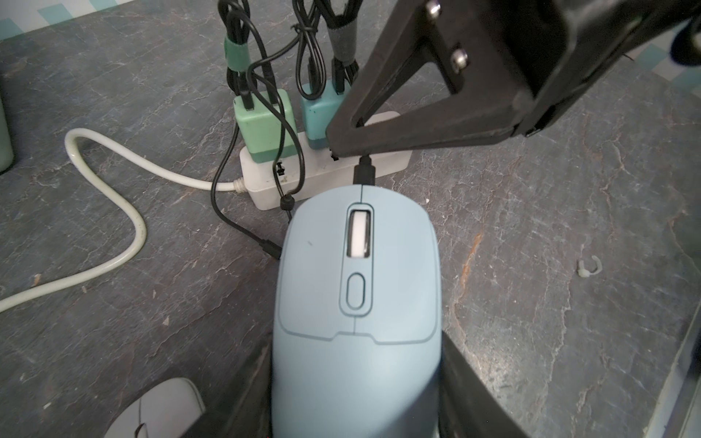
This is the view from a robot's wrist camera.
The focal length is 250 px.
**Please verify whether the lens is less than 110 mm from the surface at column 635, row 279.
A) Yes
B) No**
B

**Please verify whether the lens is less than 100 mm from the surface at column 203, row 297.
A) No
B) Yes**
A

**Please verify whether the lens is less than 300 mm from the surface at column 491, row 382.
A) No
B) Yes**
B

**Please verify whether the lens is less than 200 mm from the surface at column 80, row 84.
A) Yes
B) No**
B

**Please verify whether the lens is less than 100 mm from the surface at column 124, row 354.
A) Yes
B) No**
B

